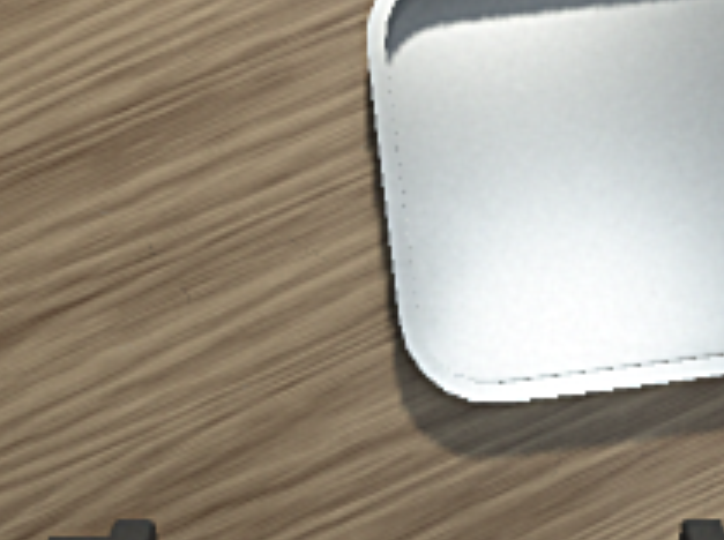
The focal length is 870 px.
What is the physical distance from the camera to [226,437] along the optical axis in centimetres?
20.0

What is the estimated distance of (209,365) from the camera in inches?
7.94

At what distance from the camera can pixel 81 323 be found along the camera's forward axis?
20.5cm

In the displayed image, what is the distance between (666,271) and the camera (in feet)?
0.633

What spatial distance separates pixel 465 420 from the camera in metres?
0.196

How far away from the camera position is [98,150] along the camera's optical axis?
0.683 feet

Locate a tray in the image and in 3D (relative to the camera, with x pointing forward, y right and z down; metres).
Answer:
[666, 154], at (0.195, 0.070, -0.027)
